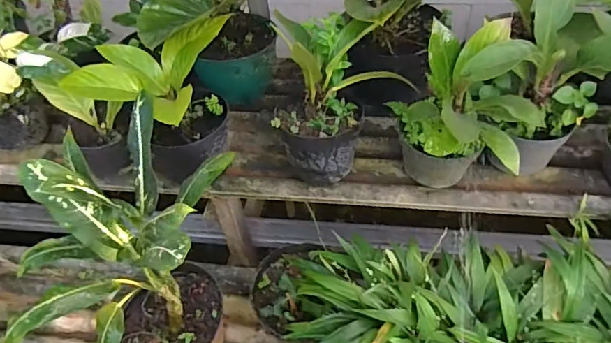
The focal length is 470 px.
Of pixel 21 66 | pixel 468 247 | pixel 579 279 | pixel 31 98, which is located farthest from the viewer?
pixel 31 98

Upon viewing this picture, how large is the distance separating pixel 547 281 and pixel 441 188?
0.259 meters

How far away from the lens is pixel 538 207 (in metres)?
0.966

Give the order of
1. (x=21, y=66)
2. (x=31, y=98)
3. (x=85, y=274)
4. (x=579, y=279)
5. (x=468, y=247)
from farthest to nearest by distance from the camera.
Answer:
(x=85, y=274)
(x=31, y=98)
(x=21, y=66)
(x=468, y=247)
(x=579, y=279)

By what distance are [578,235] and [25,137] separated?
1.233m

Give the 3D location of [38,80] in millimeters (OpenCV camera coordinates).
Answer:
(-576, -198, 1027)

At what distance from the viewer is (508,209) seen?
0.970 metres

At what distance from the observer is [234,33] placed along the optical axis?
1150 mm

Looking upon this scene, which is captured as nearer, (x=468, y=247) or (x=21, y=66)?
(x=468, y=247)

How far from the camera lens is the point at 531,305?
2.669 ft

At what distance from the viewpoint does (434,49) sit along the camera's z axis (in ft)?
2.697

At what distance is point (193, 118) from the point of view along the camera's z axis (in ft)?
3.302

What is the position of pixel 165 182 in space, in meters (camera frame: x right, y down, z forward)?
(-0.318, 0.023, 1.092)

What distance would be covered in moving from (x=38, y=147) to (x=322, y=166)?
728 millimetres

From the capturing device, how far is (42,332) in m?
1.195

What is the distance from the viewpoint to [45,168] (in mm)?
671

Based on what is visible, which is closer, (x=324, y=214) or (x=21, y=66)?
(x=21, y=66)

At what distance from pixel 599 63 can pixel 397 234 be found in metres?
0.626

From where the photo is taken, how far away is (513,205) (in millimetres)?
964

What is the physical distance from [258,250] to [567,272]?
807 millimetres

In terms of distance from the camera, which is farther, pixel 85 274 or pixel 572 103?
pixel 85 274

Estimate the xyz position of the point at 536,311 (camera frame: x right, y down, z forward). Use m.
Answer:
(0.401, 0.240, 0.816)

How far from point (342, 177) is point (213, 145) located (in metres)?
0.286
